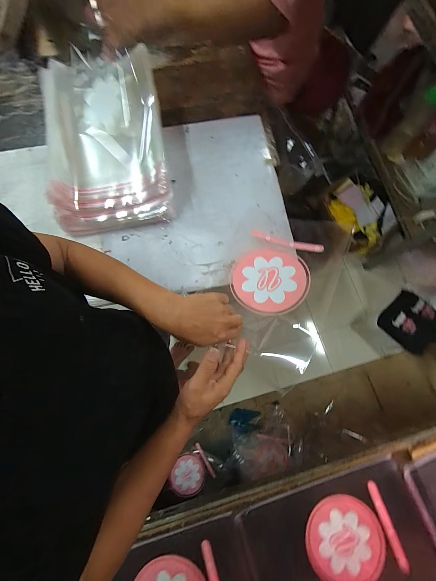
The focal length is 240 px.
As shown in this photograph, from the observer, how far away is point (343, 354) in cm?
136.6

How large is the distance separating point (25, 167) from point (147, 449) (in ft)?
2.392

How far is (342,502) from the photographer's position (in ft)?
1.725

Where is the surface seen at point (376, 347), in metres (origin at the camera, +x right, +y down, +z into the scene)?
(0.848, 0.306, 1.273)

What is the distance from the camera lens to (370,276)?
1366 mm

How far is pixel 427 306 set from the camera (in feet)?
3.840

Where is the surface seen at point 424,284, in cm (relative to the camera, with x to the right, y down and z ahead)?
(115.7, -3.6, 133.1)

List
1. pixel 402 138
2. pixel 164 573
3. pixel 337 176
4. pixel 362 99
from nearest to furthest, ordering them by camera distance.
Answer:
pixel 164 573, pixel 402 138, pixel 362 99, pixel 337 176

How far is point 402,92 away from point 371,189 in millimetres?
471

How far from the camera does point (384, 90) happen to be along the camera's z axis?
104.8 centimetres

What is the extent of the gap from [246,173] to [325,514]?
816 mm

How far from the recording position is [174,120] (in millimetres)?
701

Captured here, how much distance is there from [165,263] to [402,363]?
1301 mm

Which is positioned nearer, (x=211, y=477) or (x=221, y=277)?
(x=221, y=277)

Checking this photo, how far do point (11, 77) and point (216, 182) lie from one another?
76.9cm

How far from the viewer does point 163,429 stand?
13.64 inches

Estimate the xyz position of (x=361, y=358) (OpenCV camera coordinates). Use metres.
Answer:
(0.795, 0.375, 1.317)

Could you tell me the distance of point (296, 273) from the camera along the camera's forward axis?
1.598ft

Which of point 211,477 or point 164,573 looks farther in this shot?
point 211,477

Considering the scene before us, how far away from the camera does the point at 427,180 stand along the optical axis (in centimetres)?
105.8

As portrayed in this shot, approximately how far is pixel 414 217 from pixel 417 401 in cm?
83.9

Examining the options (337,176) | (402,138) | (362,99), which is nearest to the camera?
(402,138)

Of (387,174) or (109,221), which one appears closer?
(109,221)
